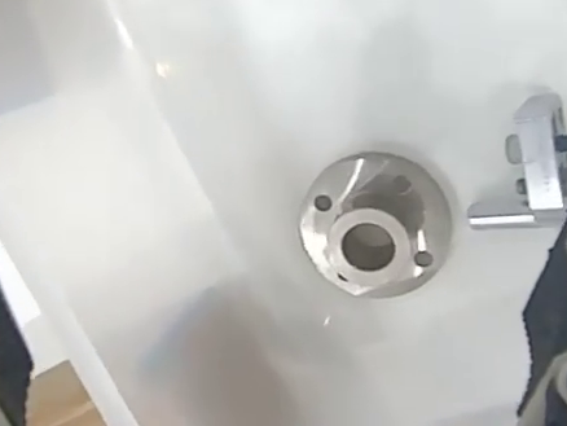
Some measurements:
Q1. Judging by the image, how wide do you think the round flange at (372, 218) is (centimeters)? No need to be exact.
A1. 5 centimeters

